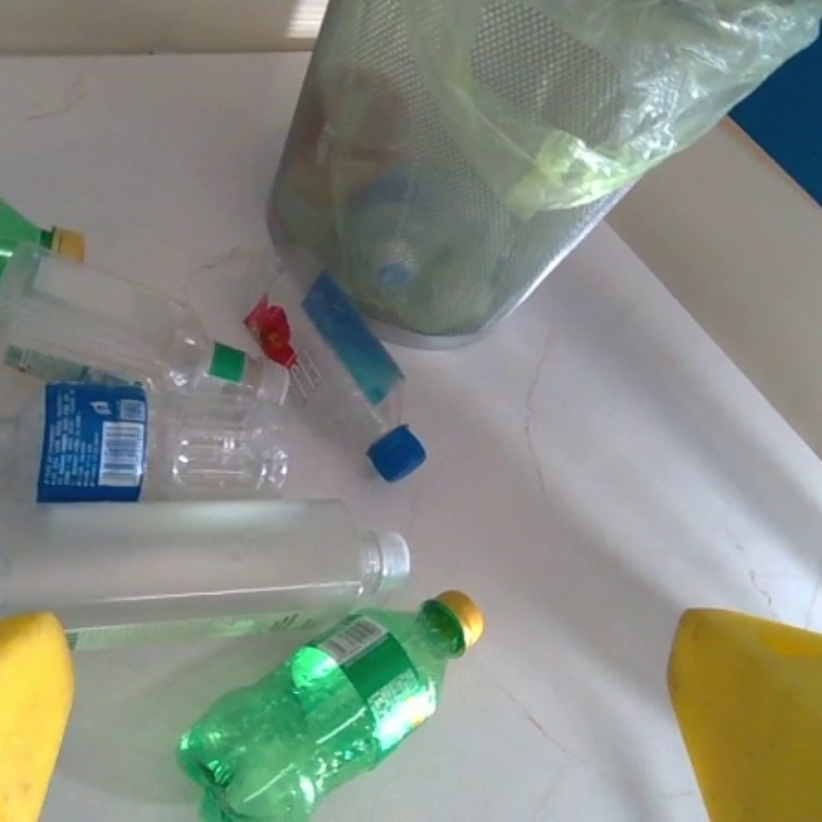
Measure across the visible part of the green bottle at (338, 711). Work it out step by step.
Actual size ~ 5.9 cm
Endpoints: (299, 648), (373, 766)
Apparent size = sqrt((373 - 299)**2 + (766 - 648)**2) = 139 px
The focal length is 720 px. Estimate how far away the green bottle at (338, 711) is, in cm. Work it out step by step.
Depth = focal length * actual size / apparent size = 720 * 5.9 / 139 = 30.6 cm
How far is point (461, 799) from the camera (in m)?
0.36
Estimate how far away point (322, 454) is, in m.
0.45
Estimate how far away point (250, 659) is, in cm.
35.9
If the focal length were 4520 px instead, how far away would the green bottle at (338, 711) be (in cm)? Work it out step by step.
Depth = focal length * actual size / apparent size = 4520 * 5.9 / 139 = 191.9 cm
